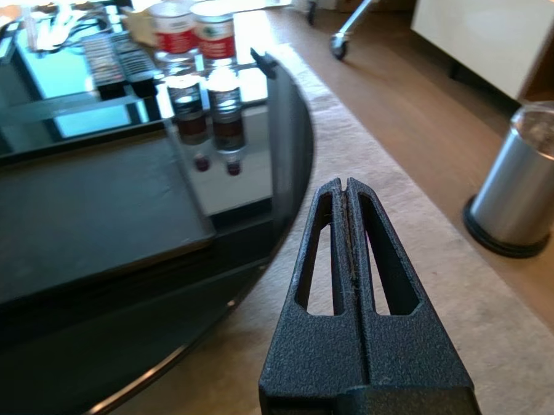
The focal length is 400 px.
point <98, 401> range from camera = 33.1 centimeters
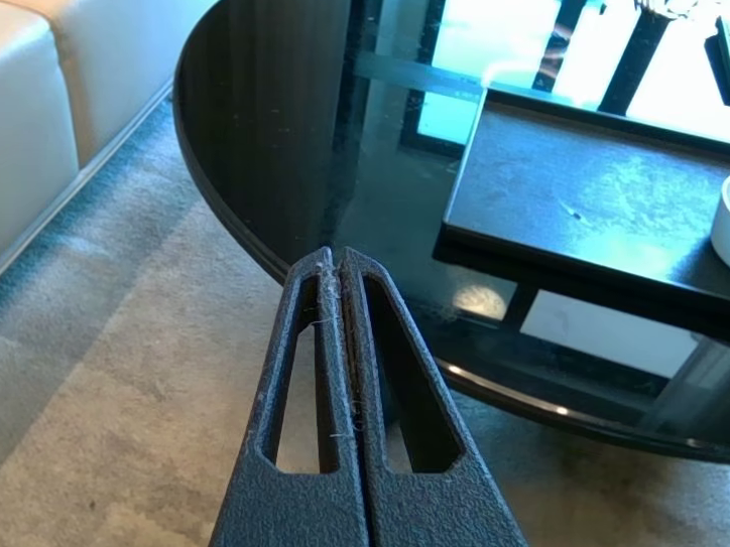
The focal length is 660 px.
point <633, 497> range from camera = 91.2 centimeters
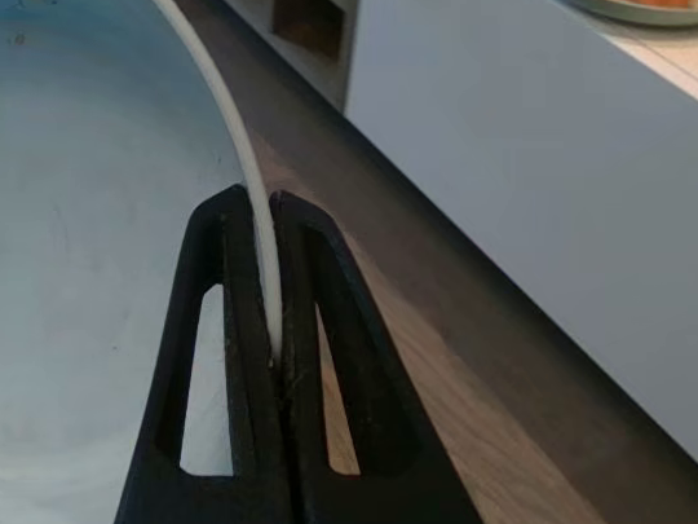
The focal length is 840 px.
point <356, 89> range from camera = 103.7 centimeters
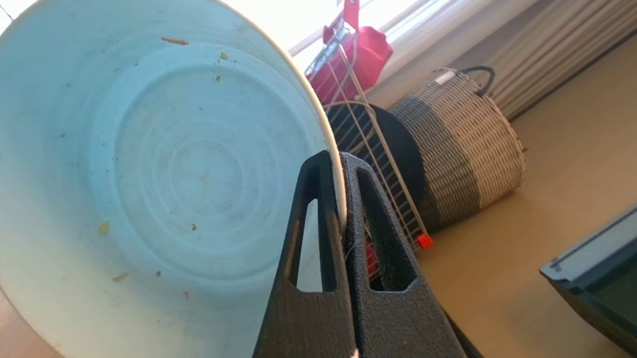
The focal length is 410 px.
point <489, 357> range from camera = 79.8 centimeters
